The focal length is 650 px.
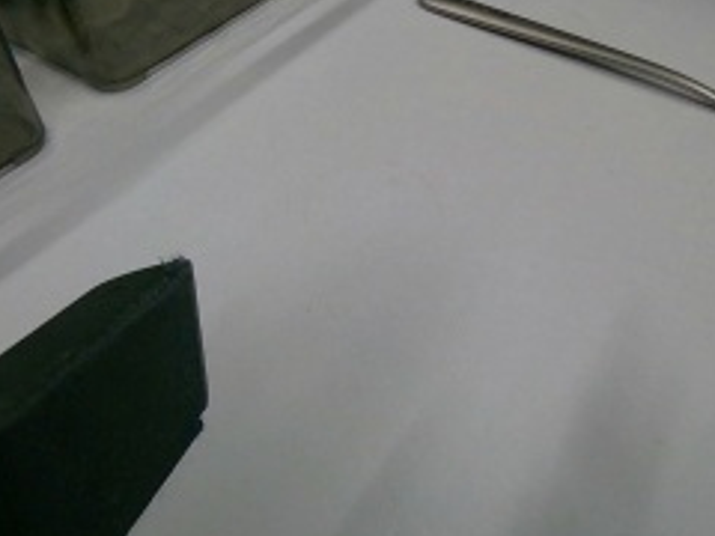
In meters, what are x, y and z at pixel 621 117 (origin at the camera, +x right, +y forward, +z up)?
(0.093, 0.215, 0.053)

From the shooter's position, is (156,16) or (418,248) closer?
(418,248)

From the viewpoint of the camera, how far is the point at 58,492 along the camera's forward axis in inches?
2.67

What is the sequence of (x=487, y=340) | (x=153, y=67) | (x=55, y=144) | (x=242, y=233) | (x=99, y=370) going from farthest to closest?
(x=153, y=67), (x=55, y=144), (x=242, y=233), (x=487, y=340), (x=99, y=370)

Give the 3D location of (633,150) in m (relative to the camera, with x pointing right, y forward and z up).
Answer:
(0.093, 0.205, 0.039)

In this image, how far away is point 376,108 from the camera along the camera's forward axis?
8.53 inches

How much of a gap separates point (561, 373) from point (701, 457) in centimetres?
3.7

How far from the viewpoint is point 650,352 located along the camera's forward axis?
0.16 meters

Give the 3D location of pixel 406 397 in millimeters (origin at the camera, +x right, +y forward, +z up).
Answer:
(12, 153, -30)

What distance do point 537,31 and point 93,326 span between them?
0.21m

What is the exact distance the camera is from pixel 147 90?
221 mm

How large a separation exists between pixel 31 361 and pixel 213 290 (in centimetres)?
10.3

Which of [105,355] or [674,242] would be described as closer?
[105,355]

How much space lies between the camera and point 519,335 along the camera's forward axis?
0.16 meters

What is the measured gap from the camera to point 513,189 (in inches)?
7.65

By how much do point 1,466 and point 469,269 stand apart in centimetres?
13.1

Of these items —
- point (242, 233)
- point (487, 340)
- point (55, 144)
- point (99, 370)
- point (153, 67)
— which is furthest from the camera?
point (153, 67)

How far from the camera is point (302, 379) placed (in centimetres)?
15.7

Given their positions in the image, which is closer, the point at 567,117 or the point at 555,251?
the point at 555,251

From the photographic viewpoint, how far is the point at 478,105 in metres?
0.22

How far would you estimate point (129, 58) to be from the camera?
215 mm

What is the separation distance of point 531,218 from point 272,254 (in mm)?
75

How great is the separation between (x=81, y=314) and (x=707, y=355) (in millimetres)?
146
